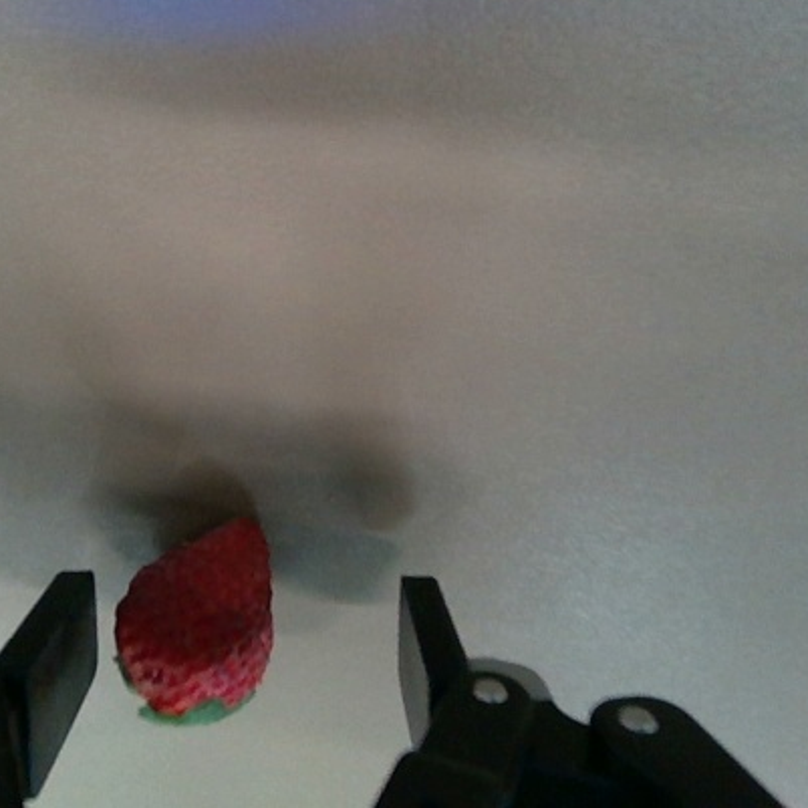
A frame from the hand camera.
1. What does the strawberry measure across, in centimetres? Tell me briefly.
Maybe 2.9 cm.
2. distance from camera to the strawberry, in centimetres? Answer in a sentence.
The camera is 14.3 cm from the strawberry.
